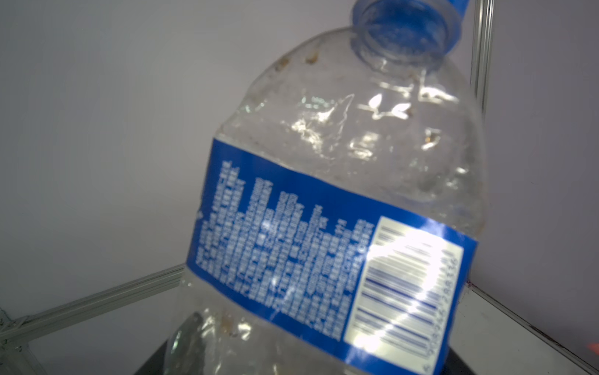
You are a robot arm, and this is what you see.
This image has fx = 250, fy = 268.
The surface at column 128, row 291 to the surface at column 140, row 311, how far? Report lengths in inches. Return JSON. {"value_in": 3}
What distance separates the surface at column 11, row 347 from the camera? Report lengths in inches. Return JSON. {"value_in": 18}
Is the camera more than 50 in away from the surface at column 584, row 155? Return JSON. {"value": false}
